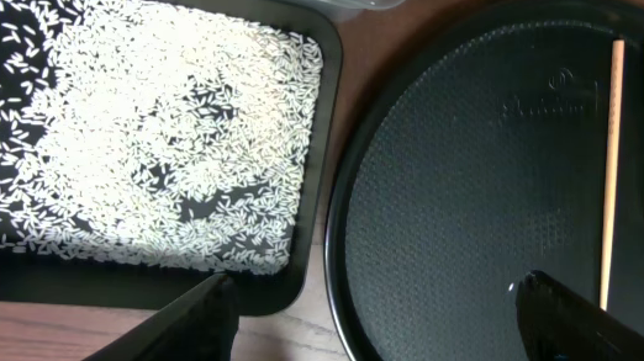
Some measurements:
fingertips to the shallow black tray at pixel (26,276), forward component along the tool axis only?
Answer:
approx. 109 mm
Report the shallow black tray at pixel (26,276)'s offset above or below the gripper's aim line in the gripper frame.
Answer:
99 mm down
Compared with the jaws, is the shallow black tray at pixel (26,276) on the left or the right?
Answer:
left
